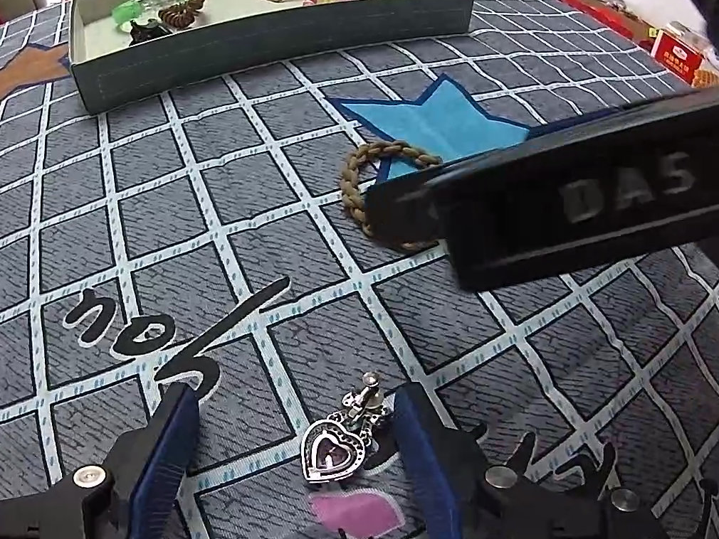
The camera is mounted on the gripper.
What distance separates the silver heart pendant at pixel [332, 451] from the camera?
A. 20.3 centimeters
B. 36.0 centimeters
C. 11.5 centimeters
C.
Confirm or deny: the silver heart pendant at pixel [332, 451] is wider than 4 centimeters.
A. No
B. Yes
A.
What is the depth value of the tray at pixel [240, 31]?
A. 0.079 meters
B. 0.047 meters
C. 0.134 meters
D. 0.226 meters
D.
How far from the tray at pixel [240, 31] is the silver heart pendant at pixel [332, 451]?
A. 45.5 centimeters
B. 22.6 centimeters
B.
